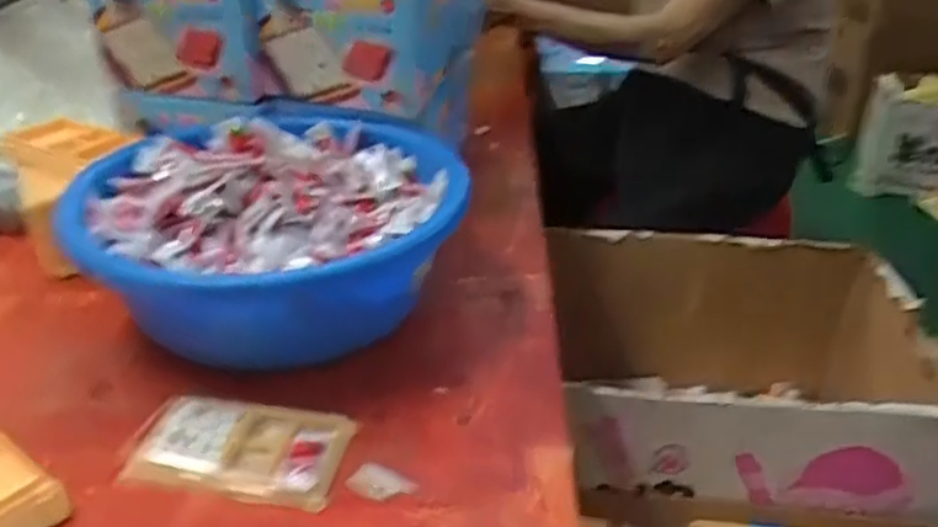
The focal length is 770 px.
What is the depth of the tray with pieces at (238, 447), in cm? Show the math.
Edge pixels: (142, 437), (338, 468)
Real size ≈ 13.6 cm
Apparent size = √((338 - 142)² + (468 - 437)²) = 198 px
Depth = focal length × real size / apparent size = 770 × 13.6 / 198 = 52.9 cm
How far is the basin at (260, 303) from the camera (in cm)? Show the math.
Edge pixels: (63, 251), (470, 172)
Real size ≈ 36.4 cm
Apparent size = √((470 - 63)² + (251 - 172)²) = 415 px
Depth = focal length × real size / apparent size = 770 × 36.4 / 415 = 67.5 cm
